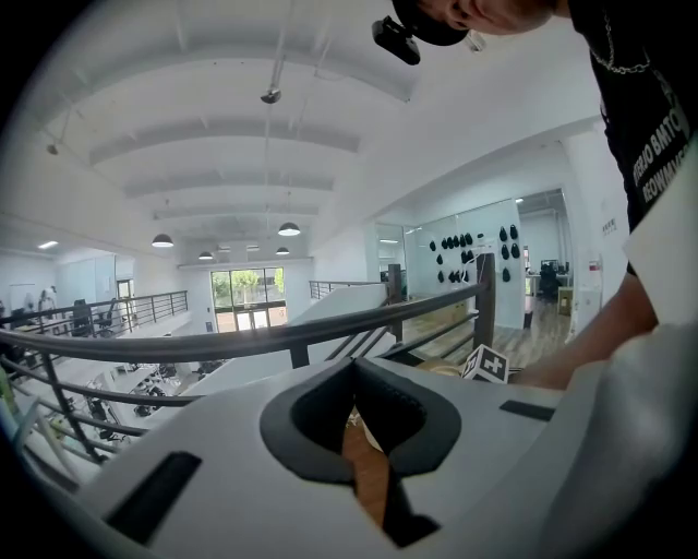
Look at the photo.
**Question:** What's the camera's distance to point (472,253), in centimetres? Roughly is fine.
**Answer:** ~285 centimetres

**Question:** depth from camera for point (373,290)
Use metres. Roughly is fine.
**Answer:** ~2.33 metres

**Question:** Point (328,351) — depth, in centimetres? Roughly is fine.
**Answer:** ~185 centimetres

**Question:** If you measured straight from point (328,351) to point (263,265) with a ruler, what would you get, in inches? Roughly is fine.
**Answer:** ~206 inches

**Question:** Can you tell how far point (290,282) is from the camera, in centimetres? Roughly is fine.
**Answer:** ~623 centimetres

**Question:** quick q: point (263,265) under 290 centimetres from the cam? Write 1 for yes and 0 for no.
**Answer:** 0

